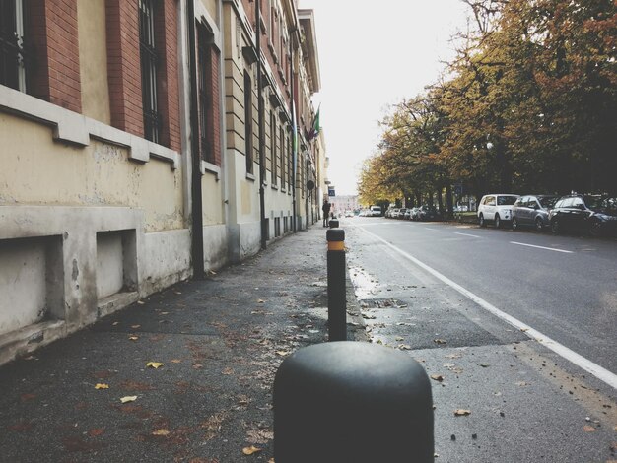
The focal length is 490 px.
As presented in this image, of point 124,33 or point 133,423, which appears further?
point 124,33

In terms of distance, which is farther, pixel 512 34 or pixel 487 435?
pixel 512 34

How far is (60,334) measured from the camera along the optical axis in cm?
452

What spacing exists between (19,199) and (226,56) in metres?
8.00

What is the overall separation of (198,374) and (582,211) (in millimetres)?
18343

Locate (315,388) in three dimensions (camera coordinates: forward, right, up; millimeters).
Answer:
(1436, 22, -459)

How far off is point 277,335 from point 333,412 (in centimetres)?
359

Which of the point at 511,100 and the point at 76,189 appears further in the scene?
the point at 511,100

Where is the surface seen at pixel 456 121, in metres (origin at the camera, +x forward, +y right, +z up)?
(31.30, 9.44, 6.99)

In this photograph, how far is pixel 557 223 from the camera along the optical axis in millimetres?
19703

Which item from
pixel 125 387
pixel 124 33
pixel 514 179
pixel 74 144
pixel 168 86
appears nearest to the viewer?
pixel 125 387

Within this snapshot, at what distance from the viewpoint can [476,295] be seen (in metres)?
7.24

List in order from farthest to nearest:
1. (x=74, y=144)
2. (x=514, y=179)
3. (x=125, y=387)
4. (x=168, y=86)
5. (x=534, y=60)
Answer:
(x=514, y=179)
(x=534, y=60)
(x=168, y=86)
(x=74, y=144)
(x=125, y=387)

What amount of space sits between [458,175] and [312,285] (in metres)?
29.3

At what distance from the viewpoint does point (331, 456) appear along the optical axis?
54.6 inches

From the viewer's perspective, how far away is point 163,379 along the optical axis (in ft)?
11.9

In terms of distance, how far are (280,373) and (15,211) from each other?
333 cm

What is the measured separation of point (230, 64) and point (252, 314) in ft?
24.0

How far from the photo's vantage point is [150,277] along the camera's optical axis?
6746mm

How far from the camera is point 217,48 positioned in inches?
421

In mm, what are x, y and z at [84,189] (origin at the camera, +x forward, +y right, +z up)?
(5137, -2341, 437)

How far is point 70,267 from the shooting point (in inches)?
185

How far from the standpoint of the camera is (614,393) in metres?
3.37
